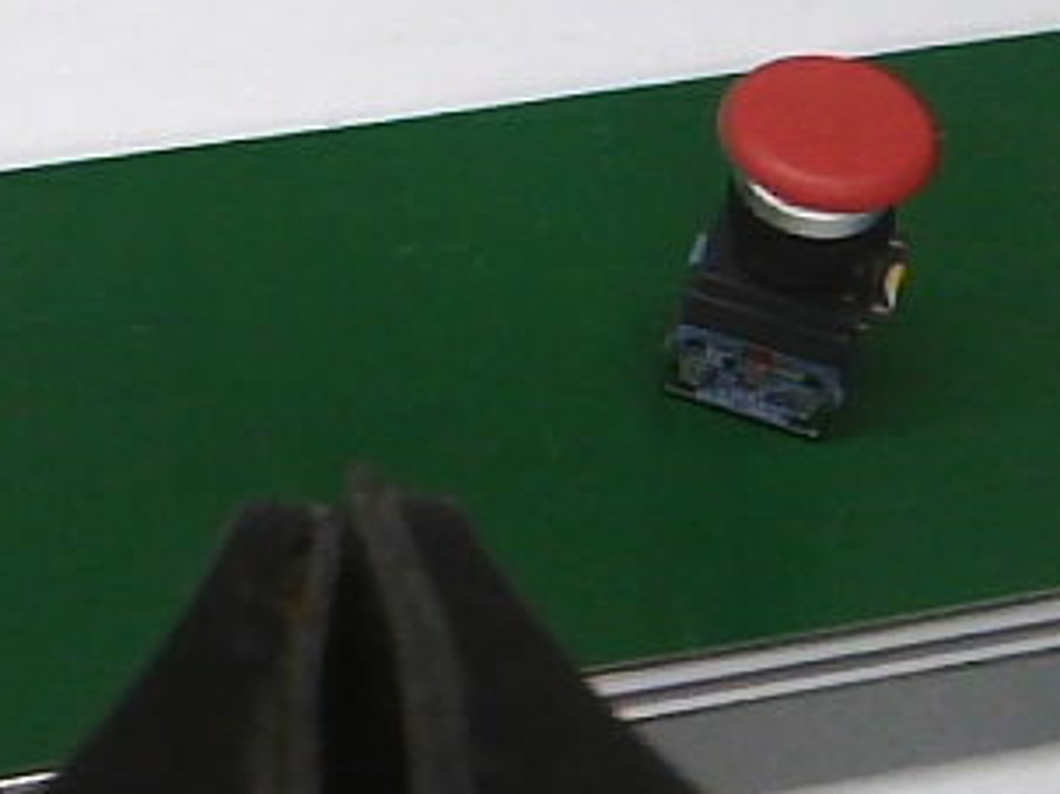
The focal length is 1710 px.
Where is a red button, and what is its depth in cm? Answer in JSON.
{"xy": [823, 131], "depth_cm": 31.0}
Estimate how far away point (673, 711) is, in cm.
32.9
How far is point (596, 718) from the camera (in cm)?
8.3
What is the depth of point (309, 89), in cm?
52.2
